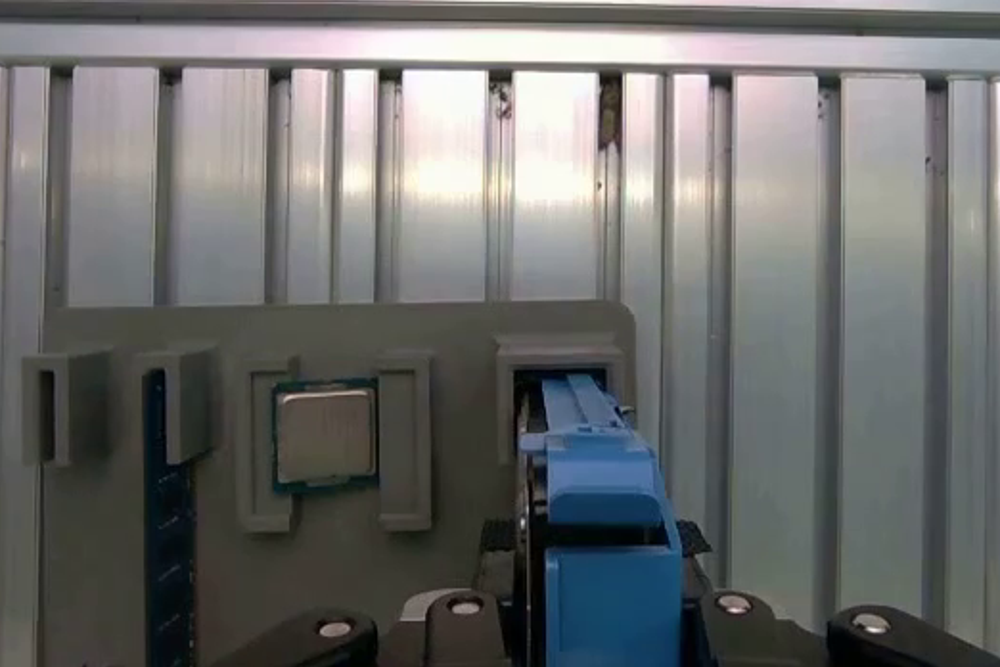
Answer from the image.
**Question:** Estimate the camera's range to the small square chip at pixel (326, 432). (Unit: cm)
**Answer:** 25cm.

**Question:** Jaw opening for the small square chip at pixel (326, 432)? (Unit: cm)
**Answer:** 3cm.

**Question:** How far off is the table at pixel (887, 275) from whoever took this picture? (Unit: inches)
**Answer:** 11in.

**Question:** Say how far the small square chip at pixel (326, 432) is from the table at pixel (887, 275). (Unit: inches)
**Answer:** 8in.

